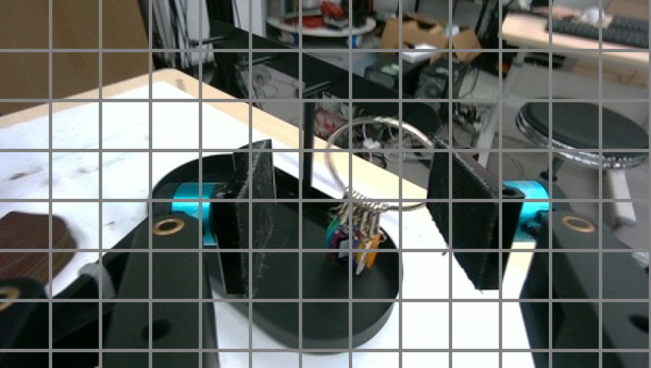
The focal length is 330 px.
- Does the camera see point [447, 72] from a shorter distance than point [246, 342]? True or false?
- False.
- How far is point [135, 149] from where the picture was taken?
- About 48.1 centimetres.
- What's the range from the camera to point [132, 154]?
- About 47.2 centimetres from the camera.
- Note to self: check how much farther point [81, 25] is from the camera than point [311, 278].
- That's about 120.1 centimetres.
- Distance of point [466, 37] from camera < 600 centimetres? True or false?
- True.
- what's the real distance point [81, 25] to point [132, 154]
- They're about 153.0 centimetres apart.
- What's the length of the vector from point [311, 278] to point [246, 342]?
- About 8.4 centimetres, straight-line.
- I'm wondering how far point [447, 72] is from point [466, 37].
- The distance is about 97.5 centimetres.
